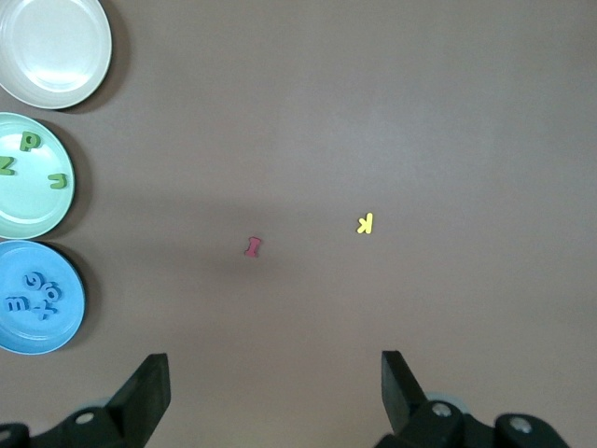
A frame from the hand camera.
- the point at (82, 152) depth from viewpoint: 585 millimetres.
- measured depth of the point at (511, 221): 582 millimetres.
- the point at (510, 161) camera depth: 569 millimetres.
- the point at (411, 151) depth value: 571 millimetres.
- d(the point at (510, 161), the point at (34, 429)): 952 millimetres.
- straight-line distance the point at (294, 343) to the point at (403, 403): 526 millimetres.
